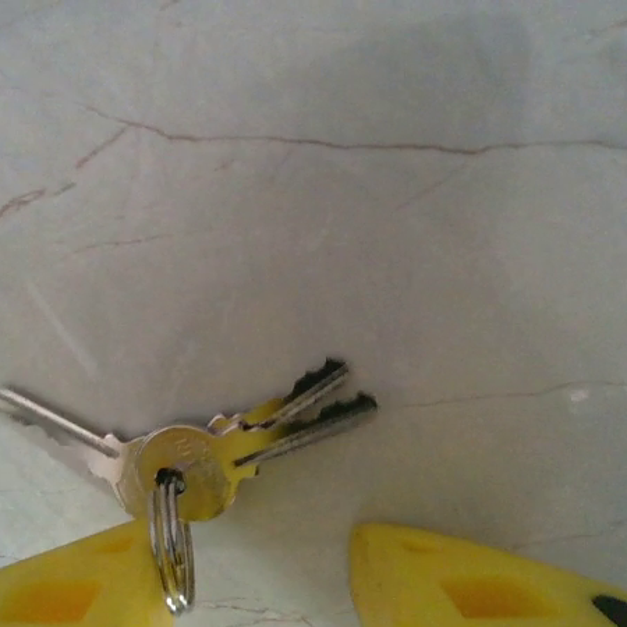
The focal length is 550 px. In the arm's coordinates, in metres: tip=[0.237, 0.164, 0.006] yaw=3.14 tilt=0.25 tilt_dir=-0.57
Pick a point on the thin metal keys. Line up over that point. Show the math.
Thin metal keys: at (184, 467)
Going straight down, the gripper lands at: (268, 538)
Offset right in the picture ≈ -0.012 m
Offset up in the picture ≈ 0.016 m
Picture right, in the arm's axes = (cos(yaw), sin(yaw)) = (cos(3.14), sin(3.14)) = (-1.000, 0.002)
Picture up, in the arm's axes = (-sin(yaw), cos(yaw)) = (-0.002, -1.000)
Move = offset right × picture right + offset up × picture up = -0.012 × (-1.000, 0.002) + 0.016 × (-0.002, -1.000) = (0.012, -0.016) m
Goal = tip + move = (0.237, 0.164) + (0.012, -0.016) = (0.249, 0.148) m
Distance to move = √(0.012² + (-0.016)²) = 0.02000 m
Lined up before the move (within 0.02 m)? 0.02000 ≥ 0.02, so no
